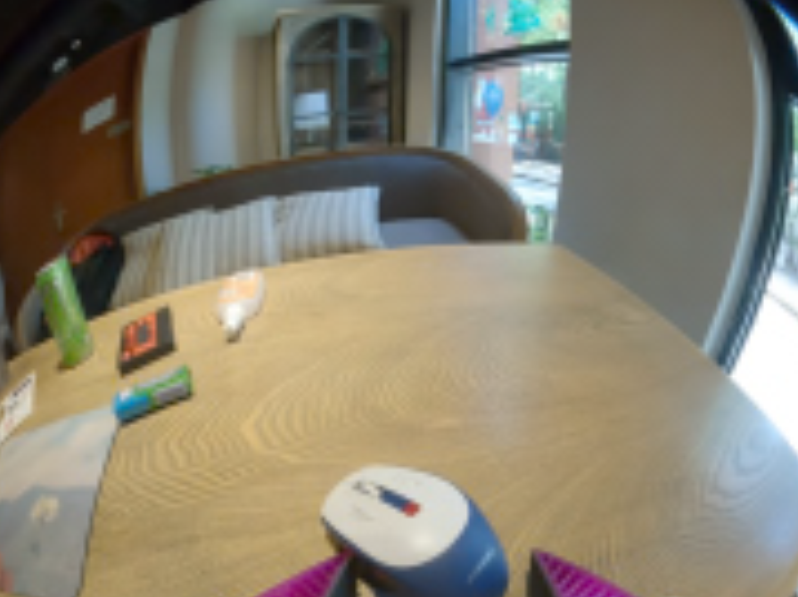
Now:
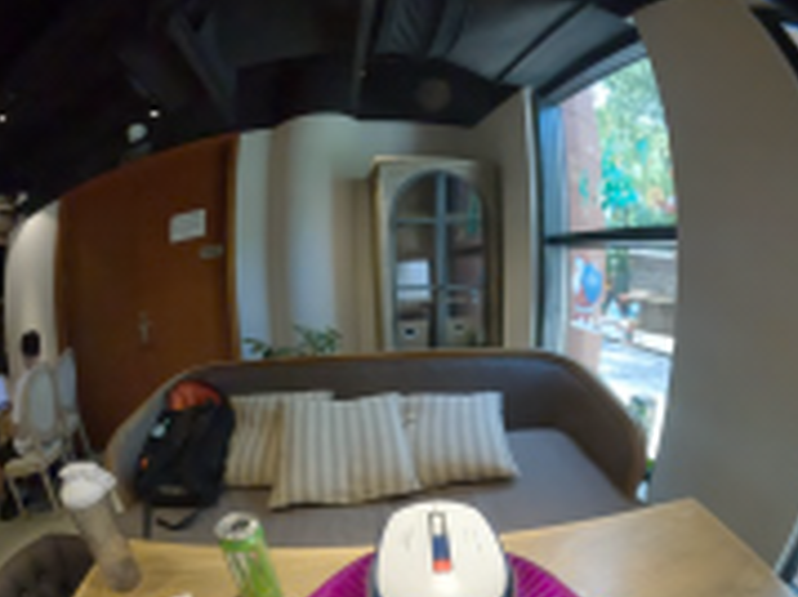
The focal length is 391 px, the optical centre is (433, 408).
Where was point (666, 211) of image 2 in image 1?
[566, 30]
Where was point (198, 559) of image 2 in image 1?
[50, 344]
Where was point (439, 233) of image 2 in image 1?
[340, 67]
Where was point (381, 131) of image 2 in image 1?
out of view
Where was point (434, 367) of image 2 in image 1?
[311, 170]
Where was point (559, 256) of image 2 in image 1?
[462, 78]
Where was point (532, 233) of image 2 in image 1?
[435, 59]
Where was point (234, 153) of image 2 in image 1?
[143, 43]
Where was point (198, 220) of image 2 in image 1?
[107, 106]
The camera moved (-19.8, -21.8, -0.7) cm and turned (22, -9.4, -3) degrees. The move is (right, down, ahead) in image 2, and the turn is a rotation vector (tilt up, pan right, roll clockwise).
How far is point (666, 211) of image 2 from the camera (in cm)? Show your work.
In image 1: (566, 30)
Lens distortion: too large to triangulate
Estimated depth ≈ 125.2 cm
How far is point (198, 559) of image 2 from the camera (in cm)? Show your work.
In image 1: (50, 344)
Lens distortion: too large to triangulate
Estimated depth ≈ 53.0 cm
